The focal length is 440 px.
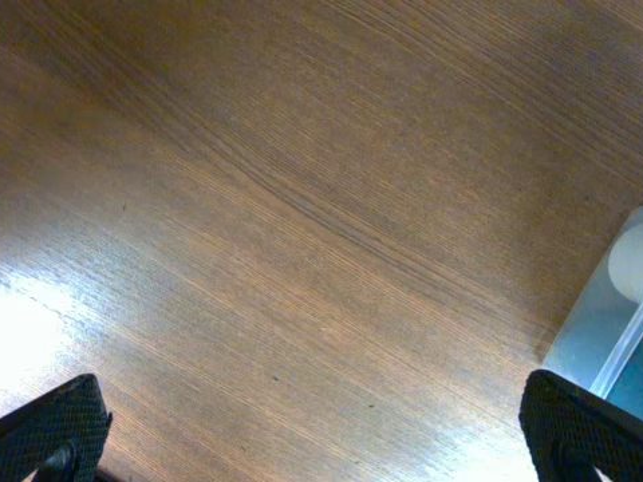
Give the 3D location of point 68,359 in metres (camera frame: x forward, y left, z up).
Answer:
(0.415, 0.244, -0.115)

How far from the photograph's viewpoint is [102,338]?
41.0cm

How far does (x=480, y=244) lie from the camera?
1.231 feet

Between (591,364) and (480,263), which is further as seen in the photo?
(480,263)

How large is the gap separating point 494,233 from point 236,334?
24.6 cm

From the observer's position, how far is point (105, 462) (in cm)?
42.4

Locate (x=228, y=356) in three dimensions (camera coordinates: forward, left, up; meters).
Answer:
(0.403, 0.087, -0.108)

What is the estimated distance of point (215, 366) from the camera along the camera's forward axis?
0.405 meters

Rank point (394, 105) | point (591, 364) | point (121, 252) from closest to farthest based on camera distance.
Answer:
point (591, 364), point (394, 105), point (121, 252)

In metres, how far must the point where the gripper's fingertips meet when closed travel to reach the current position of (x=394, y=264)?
0.295

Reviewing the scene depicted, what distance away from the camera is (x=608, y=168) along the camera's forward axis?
1.185ft

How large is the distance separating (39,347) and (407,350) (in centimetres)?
35.2

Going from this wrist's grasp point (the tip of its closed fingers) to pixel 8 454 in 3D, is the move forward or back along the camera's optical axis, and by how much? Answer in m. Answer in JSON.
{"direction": "back", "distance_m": 0.030}

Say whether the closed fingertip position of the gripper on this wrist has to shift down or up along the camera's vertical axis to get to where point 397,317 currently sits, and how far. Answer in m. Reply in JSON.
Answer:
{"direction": "down", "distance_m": 0.035}

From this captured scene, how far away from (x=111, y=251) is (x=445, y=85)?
1.087 feet

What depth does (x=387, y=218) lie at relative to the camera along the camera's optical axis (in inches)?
14.92

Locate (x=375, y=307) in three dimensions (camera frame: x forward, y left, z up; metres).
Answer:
(0.388, -0.048, -0.059)

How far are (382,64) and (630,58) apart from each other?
0.200 meters

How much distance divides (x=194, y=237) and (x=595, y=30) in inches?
14.92

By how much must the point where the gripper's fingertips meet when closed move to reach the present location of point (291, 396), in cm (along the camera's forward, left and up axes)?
(30.7, 2.6, -11.1)

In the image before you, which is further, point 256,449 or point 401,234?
point 256,449

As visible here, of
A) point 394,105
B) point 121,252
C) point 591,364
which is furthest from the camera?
point 121,252

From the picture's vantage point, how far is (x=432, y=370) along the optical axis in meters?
0.390

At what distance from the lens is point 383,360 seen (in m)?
0.392

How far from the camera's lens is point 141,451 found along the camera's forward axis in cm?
42.0

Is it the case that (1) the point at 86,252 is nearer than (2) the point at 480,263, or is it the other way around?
(2) the point at 480,263

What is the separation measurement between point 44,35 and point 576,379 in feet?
1.741
